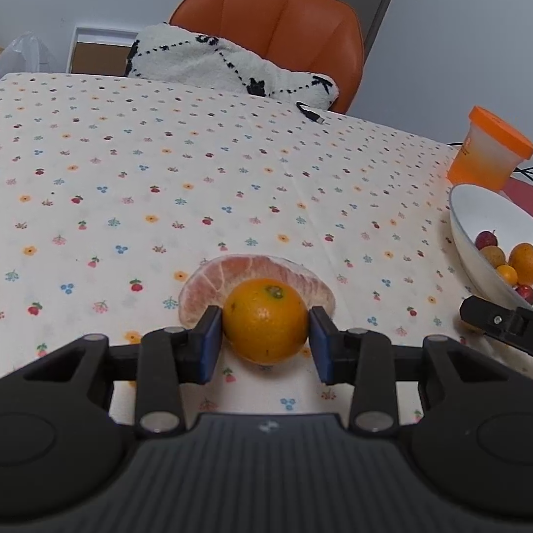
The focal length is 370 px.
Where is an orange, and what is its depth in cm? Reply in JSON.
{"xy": [264, 315], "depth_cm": 13.6}
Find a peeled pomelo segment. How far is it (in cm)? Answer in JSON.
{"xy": [215, 280], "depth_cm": 17.7}
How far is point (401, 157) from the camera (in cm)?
44.0
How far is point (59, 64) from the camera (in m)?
1.232
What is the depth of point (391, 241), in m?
0.283
